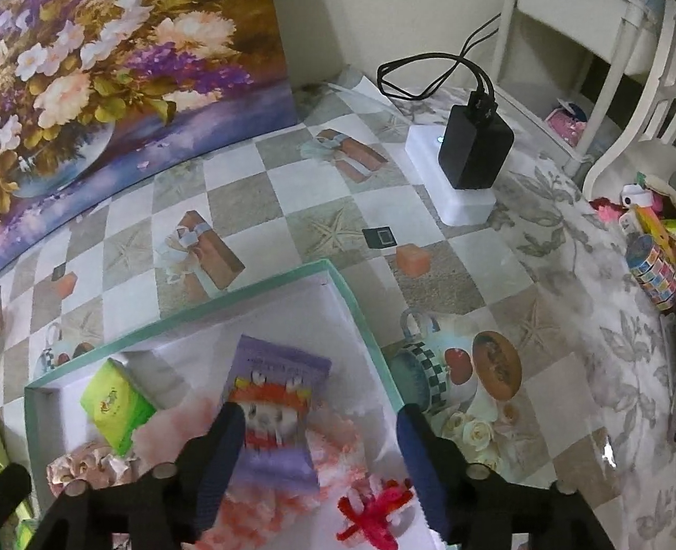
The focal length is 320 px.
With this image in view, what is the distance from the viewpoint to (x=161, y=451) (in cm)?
13.0

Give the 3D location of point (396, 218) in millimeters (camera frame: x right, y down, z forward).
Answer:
(50, -49, 272)

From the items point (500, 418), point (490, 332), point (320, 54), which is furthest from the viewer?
point (320, 54)

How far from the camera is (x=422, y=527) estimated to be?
15.0 cm

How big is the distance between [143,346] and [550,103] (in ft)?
2.403

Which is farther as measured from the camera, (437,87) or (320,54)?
(437,87)

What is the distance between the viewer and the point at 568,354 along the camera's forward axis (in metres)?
0.210

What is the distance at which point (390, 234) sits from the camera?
0.864ft

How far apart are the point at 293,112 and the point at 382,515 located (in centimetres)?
38.7

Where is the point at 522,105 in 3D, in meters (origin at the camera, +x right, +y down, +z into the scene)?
(0.294, -0.282, 0.400)

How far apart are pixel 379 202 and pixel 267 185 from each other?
0.106 metres

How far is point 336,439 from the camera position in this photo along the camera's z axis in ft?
0.546

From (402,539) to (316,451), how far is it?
0.086m

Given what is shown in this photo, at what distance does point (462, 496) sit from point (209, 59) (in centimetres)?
38.3

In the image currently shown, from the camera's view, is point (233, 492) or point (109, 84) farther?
point (109, 84)

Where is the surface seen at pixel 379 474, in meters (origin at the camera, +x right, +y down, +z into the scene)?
(0.028, 0.122, 0.170)

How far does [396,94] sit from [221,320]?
350 millimetres

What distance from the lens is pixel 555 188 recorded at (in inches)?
12.23

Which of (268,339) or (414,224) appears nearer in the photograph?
(268,339)

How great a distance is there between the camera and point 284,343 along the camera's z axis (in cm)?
21.4

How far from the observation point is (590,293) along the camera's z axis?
0.240 metres

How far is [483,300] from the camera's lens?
0.235m

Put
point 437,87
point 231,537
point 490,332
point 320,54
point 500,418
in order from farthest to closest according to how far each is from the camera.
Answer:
1. point 437,87
2. point 320,54
3. point 490,332
4. point 500,418
5. point 231,537
